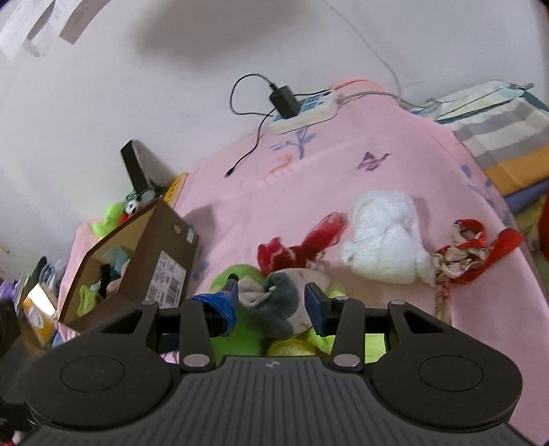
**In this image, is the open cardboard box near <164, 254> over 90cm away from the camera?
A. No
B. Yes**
A

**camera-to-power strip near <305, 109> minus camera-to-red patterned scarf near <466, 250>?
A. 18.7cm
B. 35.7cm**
B

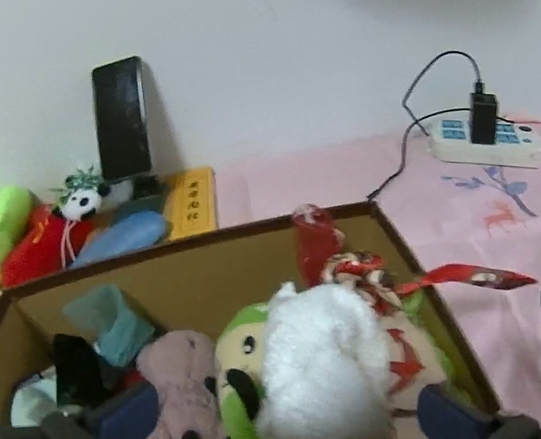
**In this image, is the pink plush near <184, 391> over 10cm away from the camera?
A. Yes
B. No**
A

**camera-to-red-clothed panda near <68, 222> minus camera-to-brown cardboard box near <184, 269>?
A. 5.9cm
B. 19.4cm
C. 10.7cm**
B

